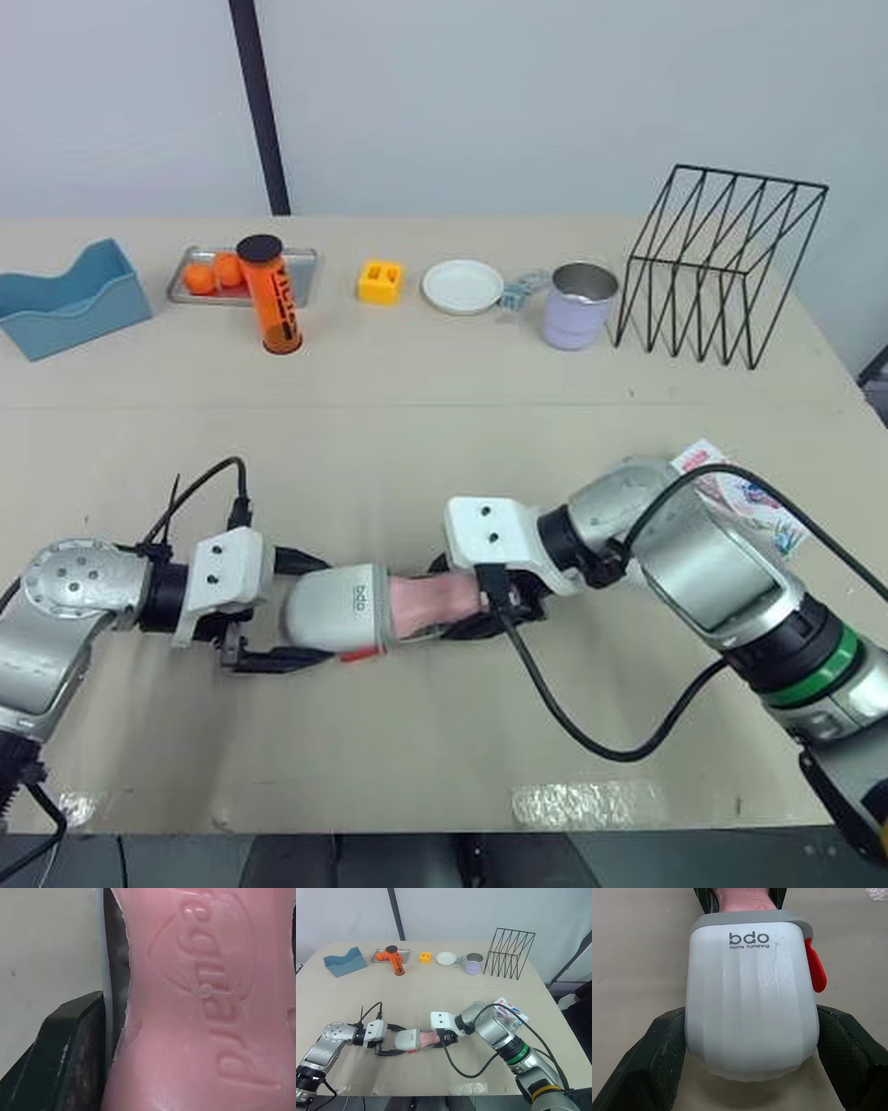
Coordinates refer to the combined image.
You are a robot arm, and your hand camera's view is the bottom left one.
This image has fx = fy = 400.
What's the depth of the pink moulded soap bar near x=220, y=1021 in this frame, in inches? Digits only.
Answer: 2.8
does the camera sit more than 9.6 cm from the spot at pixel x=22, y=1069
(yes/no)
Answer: No.
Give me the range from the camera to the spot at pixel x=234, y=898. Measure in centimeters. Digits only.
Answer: 7.3
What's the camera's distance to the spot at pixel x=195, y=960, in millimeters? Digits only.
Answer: 73
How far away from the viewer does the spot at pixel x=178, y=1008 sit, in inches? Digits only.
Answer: 2.9
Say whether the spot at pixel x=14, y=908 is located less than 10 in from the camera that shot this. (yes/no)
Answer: Yes.
